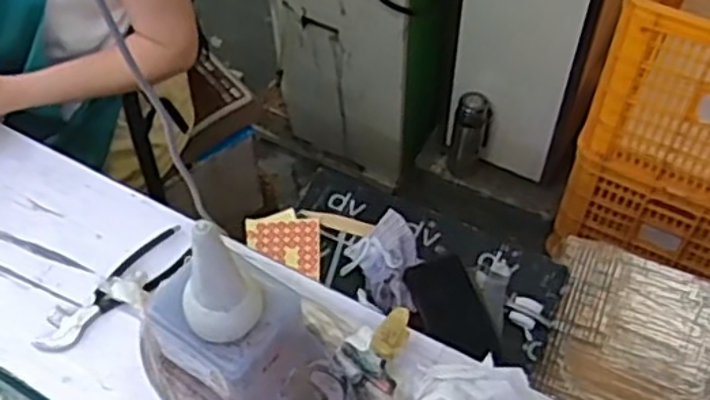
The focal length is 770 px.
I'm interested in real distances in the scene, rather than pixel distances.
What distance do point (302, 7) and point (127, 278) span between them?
2.917 ft

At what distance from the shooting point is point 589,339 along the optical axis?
3.291ft

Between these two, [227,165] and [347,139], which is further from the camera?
[347,139]

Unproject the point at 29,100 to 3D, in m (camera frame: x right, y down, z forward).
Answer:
(-0.422, -0.129, 1.004)

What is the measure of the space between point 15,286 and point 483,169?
1.135 metres

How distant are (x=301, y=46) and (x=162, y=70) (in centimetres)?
66.4

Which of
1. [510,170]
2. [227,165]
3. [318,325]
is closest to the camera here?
[318,325]

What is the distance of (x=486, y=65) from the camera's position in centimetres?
163.3

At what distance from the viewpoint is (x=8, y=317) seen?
2.776 feet

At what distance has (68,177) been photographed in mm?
953

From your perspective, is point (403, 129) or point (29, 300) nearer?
point (29, 300)

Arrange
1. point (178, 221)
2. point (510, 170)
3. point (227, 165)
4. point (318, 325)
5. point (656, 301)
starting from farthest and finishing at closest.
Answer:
1. point (510, 170)
2. point (227, 165)
3. point (656, 301)
4. point (178, 221)
5. point (318, 325)

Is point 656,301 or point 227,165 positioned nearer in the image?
point 656,301

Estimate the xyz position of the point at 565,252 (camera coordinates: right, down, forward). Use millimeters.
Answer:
(292, 73, 1076)

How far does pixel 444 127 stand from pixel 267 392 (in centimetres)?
111.9

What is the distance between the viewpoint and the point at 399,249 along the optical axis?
99.7 centimetres

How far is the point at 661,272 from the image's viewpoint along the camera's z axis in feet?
3.479

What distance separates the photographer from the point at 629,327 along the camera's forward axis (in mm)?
1011

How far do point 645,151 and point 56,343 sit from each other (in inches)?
40.97

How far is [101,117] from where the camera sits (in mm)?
1128

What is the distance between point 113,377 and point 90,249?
164 mm

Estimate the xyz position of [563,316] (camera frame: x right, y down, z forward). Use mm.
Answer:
(275, 153, 1020)

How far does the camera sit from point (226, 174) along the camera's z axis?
1371 mm
